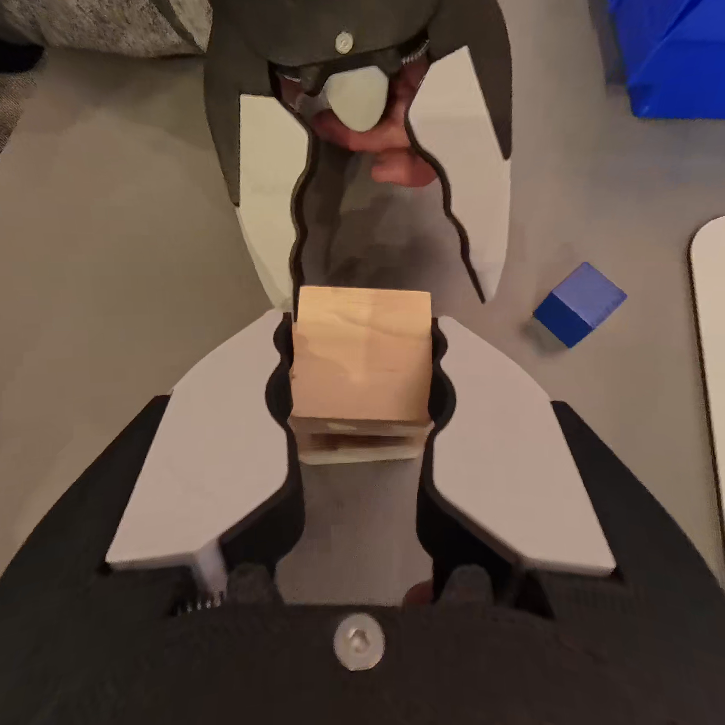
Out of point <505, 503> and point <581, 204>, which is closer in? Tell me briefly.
Should be point <505, 503>.
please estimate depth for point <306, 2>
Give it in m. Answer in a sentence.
It's 0.137 metres away.
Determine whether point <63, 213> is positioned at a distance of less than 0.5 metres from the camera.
yes
